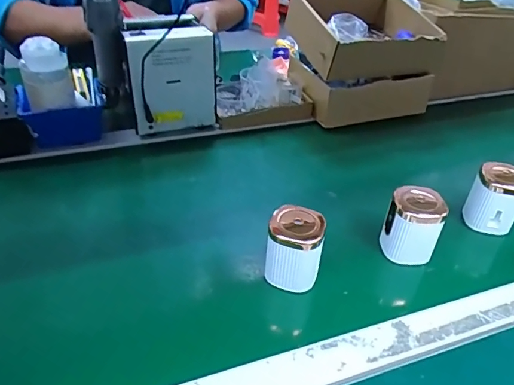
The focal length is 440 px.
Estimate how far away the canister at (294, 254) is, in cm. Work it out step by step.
Edges: (293, 204), (293, 293)
True span ≈ 9.2 cm
Span in pixels = 293 - 204 = 89 px
Distance from the camera = focal length × true span / span in pixels = 440 × 9.2 / 89 = 45.5 cm
